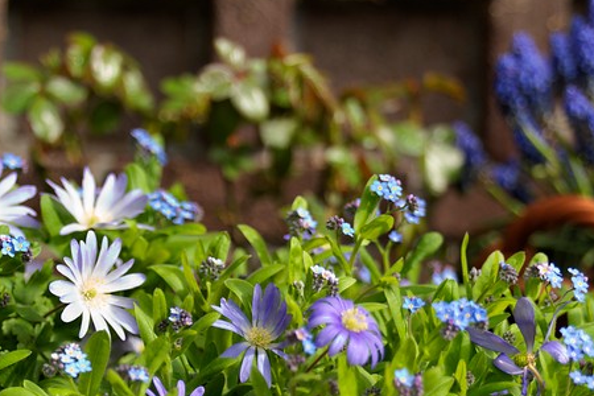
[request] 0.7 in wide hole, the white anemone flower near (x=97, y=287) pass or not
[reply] nope
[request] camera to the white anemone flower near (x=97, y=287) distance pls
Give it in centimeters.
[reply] 71.7
